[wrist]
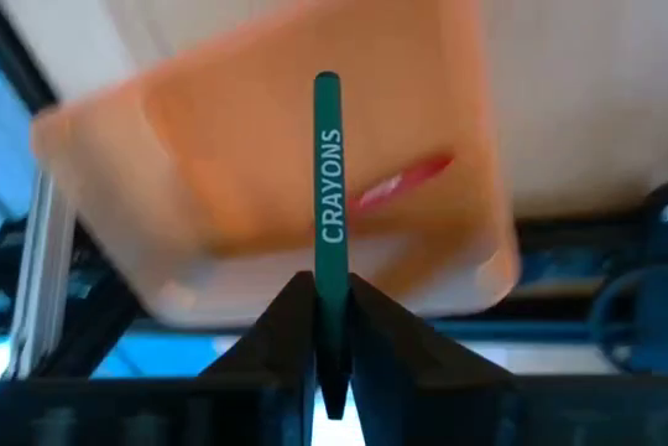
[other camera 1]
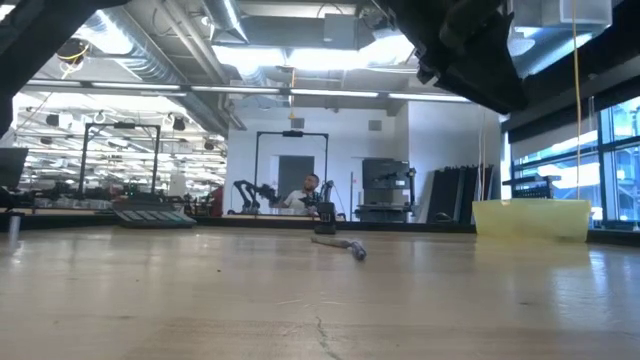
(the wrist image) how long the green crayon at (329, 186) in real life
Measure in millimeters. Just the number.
84

